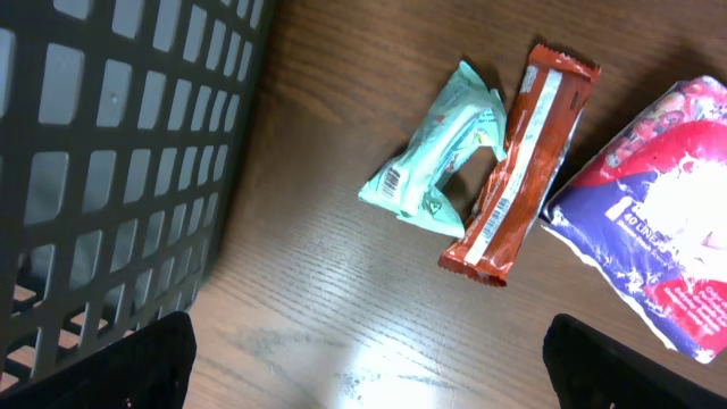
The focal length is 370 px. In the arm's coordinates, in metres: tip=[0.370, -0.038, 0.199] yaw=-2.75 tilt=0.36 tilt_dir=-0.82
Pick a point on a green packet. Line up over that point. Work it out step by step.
Green packet: at (462, 125)
Going straight down, the gripper lands at: (399, 216)
Error right in the picture ≈ 0.043 m
Error up in the picture ≈ 0.069 m
Picture right, in the arm's axes = (cos(yaw), sin(yaw)) = (cos(-2.75), sin(-2.75)) = (-0.924, -0.382)
Picture up, in the arm's axes = (-sin(yaw), cos(yaw)) = (0.382, -0.924)
Move = error right × picture right + error up × picture up = 0.043 × (-0.924, -0.382) + 0.069 × (0.382, -0.924) = (-0.013, -0.080) m
Goal = tip + move = (0.370, -0.038) + (-0.013, -0.080) = (0.357, -0.118) m
Distance to move = √((-0.013)² + (-0.080)²) = 0.081 m
Lined up to begin with (within 0.02 m)? 0.081 ≥ 0.02, so no
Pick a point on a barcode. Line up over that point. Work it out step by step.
Barcode: at (493, 223)
Going straight down, the gripper lands at: (399, 216)
Error right in the picture ≈ 0.069 m
Error up in the picture ≈ 0.002 m
Picture right, in the arm's axes = (cos(yaw), sin(yaw)) = (cos(-2.75), sin(-2.75)) = (-0.924, -0.382)
Picture up, in the arm's axes = (-sin(yaw), cos(yaw)) = (0.382, -0.924)
Move = error right × picture right + error up × picture up = 0.069 × (-0.924, -0.382) + 0.002 × (0.382, -0.924) = (-0.063, -0.028) m
Goal = tip + move = (0.370, -0.038) + (-0.063, -0.028) = (0.307, -0.066) m
Distance to move = √((-0.063)² + (-0.028)²) = 0.069 m
Lined up to begin with (within 0.02 m)? 0.069 ≥ 0.02, so no
